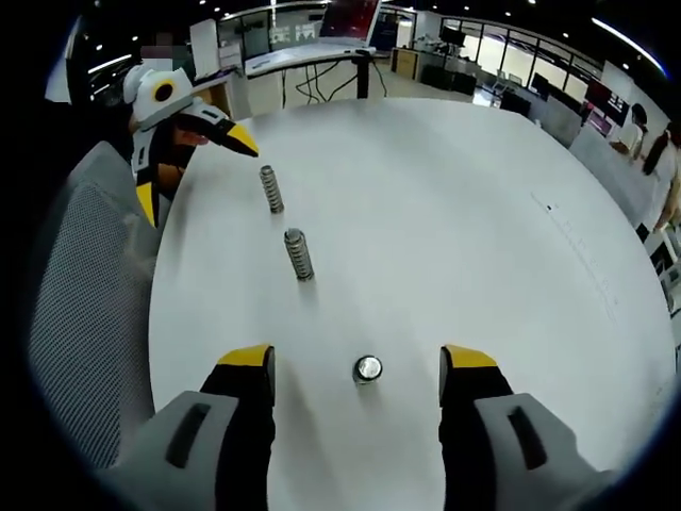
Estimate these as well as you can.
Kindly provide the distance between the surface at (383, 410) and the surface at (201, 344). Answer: approx. 15.9cm
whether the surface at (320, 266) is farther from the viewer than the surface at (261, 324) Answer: yes
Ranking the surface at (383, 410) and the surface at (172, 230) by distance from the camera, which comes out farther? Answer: the surface at (172, 230)
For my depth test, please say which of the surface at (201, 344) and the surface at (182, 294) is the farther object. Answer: the surface at (182, 294)
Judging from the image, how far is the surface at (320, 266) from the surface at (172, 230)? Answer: approx. 22.1cm
